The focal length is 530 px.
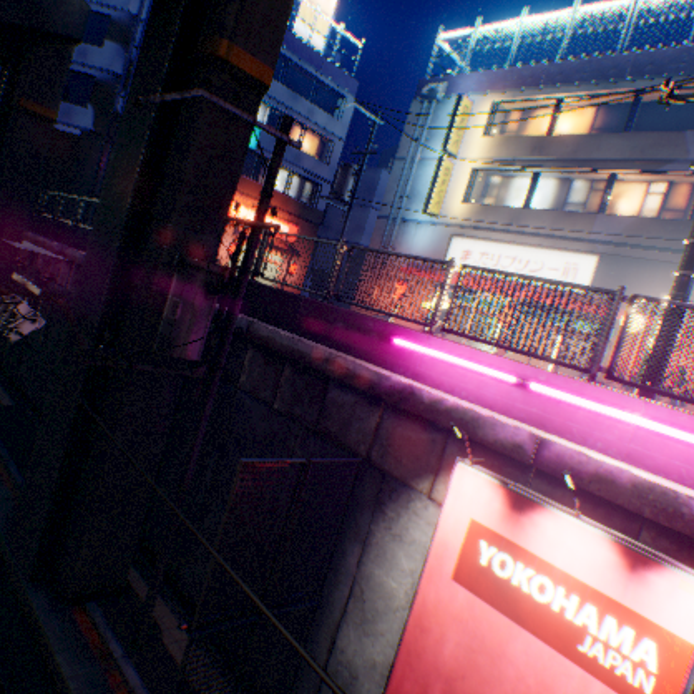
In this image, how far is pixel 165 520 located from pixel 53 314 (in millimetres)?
10684

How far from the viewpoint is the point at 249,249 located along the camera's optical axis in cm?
906

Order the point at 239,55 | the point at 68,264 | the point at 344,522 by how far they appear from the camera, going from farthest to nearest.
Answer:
the point at 68,264 → the point at 239,55 → the point at 344,522

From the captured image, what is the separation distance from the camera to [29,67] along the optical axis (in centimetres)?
1786

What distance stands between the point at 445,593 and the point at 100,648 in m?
6.61

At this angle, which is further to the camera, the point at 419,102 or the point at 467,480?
the point at 419,102

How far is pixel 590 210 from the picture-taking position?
2160 cm

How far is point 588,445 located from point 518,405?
0.96 metres

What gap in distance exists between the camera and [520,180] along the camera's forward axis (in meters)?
23.5

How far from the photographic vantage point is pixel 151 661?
9547mm

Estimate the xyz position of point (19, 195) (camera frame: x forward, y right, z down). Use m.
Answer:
(18.83, -12.72, -5.91)

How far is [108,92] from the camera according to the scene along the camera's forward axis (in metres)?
24.1

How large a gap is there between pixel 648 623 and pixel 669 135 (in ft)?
61.2

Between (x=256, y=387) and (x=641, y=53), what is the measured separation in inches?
761

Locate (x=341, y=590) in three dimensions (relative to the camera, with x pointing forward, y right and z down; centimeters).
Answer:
(872, -15, 382)

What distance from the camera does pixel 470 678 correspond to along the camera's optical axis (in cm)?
658

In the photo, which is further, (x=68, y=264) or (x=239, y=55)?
(x=68, y=264)

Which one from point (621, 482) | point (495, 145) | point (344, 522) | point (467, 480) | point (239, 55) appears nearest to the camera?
point (621, 482)

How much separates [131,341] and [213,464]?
3250 mm

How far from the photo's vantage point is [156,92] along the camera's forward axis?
950cm

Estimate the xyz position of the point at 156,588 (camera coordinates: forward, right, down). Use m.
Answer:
(9.58, -3.50, 4.38)

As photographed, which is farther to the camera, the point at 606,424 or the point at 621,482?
the point at 606,424

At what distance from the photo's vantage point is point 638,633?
563 centimetres
